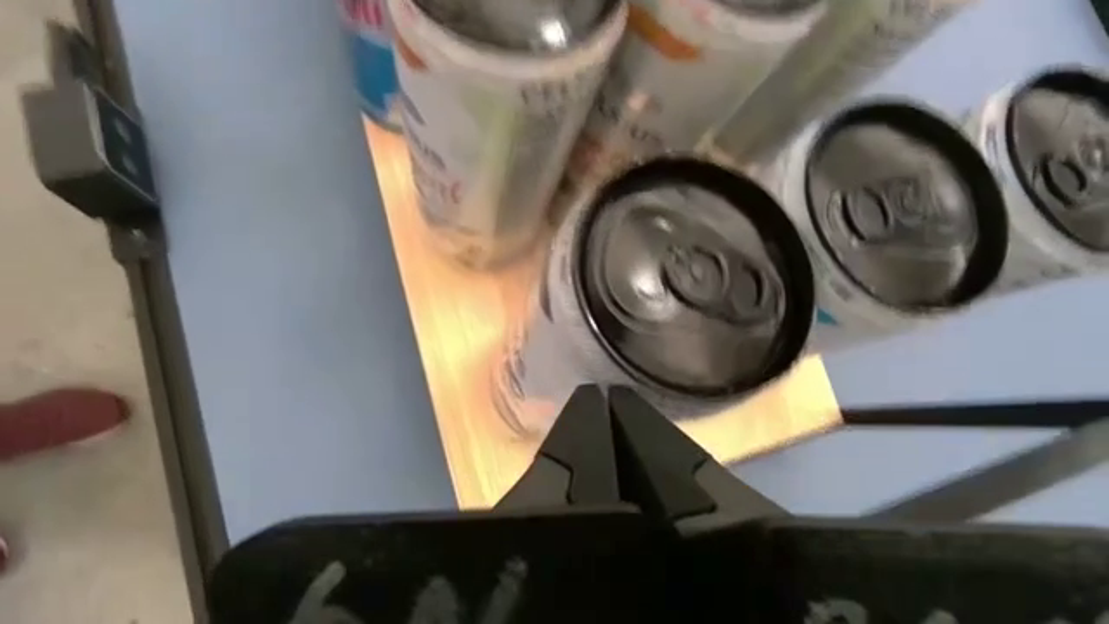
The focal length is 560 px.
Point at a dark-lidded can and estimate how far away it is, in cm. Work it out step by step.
Pixel: (1037, 130)
Opposite edges: (1033, 77), (1067, 276)
Apparent span = sqrt((1067 - 1033)^2 + (276 - 77)^2) = 202 px
True span: about 5.4 cm
Depth = focal length * true span / apparent span = 560 * 5.4 / 202 = 15.0 cm
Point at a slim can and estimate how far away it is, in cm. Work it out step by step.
Pixel: (884, 184)
Opposite edges: (860, 105), (920, 322)
Apparent span = sqrt((920 - 860)^2 + (322 - 105)^2) = 225 px
True span: about 5.3 cm
Depth = focal length * true span / apparent span = 560 * 5.3 / 225 = 13.2 cm
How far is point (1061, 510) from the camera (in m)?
0.364
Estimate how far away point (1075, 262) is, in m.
0.143
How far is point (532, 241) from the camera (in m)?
0.246
